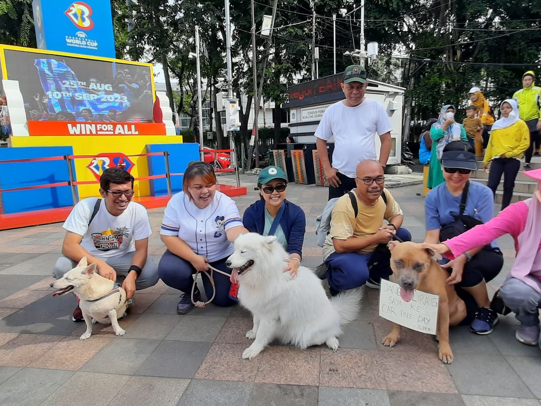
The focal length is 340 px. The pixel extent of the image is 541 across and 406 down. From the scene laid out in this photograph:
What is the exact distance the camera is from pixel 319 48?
2110cm

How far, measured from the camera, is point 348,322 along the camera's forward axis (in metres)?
2.85

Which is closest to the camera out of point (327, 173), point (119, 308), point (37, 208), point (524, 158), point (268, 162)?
point (119, 308)

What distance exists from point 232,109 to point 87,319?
1254 centimetres

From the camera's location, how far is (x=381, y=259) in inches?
135

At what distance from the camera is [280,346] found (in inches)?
104

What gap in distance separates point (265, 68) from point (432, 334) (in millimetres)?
17306

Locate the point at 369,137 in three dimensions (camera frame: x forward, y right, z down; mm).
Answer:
(3927, 1146, -750)

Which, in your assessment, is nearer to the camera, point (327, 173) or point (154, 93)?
point (327, 173)

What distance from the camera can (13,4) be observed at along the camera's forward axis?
18502mm

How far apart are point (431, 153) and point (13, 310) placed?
7.42m

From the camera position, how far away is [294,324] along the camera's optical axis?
2.52 m

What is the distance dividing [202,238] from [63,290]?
1151mm

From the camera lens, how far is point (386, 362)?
2.37 meters

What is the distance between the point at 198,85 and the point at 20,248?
14.3 meters

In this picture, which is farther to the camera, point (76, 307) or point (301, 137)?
point (301, 137)

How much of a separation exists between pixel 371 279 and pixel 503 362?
146 cm

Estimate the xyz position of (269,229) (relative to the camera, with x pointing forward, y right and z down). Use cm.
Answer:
(318, 0, 25)

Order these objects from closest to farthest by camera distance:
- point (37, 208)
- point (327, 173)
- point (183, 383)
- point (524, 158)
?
1. point (183, 383)
2. point (327, 173)
3. point (37, 208)
4. point (524, 158)

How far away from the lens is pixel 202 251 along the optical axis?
332 centimetres

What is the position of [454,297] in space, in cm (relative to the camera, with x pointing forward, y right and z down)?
(256, 139, 71)

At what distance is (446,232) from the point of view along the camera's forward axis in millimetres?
2865

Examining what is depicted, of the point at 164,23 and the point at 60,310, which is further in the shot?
the point at 164,23
